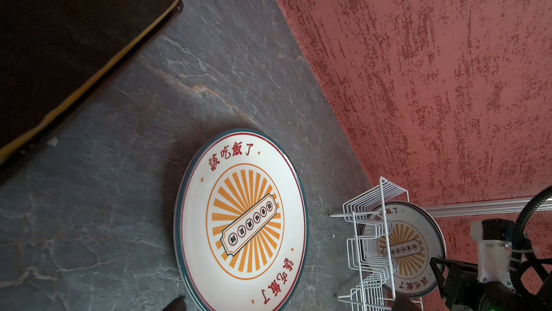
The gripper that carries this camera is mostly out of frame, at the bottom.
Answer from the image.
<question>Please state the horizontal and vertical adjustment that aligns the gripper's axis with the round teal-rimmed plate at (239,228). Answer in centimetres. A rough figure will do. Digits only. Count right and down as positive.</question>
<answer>(-5, 6)</answer>
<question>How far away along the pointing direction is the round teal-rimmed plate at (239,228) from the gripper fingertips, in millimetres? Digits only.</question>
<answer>135</answer>
